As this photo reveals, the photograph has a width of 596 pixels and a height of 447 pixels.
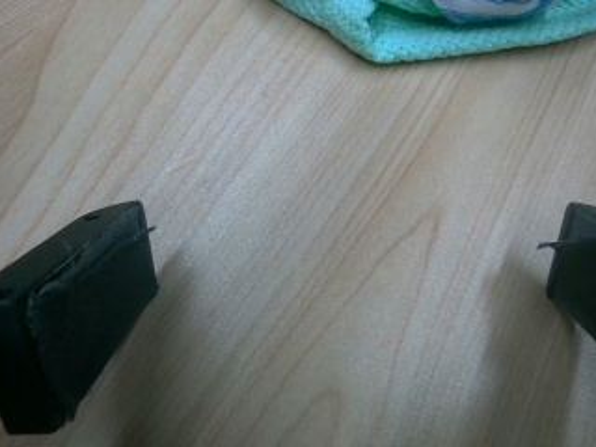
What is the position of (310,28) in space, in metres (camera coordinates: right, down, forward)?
(0.004, -0.062, 0.128)

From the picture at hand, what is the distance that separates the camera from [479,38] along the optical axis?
118 millimetres

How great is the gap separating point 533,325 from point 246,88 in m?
0.098

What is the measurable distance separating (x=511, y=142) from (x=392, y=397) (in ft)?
0.248

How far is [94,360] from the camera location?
67 millimetres

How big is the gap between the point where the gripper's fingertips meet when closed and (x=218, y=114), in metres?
0.051

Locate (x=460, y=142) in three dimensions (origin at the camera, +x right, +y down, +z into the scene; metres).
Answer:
(0.045, -0.022, 0.110)

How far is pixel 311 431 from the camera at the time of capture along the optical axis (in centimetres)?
8.5

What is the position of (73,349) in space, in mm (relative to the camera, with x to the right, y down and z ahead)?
(-34, 19, 63)

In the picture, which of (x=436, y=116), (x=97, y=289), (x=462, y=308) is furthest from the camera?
(x=436, y=116)

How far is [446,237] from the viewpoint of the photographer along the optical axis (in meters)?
0.100

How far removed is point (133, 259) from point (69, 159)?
0.169ft

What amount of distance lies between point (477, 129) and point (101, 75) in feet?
0.366

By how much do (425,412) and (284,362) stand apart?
0.106ft

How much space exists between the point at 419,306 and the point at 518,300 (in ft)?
0.078

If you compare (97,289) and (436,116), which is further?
(436,116)

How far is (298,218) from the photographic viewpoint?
0.103m

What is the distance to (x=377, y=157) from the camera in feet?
0.357

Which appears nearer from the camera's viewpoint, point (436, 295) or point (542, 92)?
point (436, 295)

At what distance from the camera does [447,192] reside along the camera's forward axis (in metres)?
0.104

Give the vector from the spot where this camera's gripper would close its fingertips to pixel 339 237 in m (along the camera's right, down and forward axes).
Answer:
(-0.006, 0.001, -0.010)

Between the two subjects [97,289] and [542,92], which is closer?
[97,289]

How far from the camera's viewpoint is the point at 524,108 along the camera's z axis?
11.3cm

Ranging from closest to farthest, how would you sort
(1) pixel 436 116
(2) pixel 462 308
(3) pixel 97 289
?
(3) pixel 97 289 < (2) pixel 462 308 < (1) pixel 436 116

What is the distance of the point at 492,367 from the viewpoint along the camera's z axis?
8.7cm

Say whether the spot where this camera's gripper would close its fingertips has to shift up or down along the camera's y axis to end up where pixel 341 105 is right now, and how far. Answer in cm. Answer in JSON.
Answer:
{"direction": "up", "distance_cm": 3.6}

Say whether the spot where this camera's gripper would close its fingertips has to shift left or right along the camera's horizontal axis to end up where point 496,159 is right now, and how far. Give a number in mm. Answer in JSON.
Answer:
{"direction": "right", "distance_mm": 38}
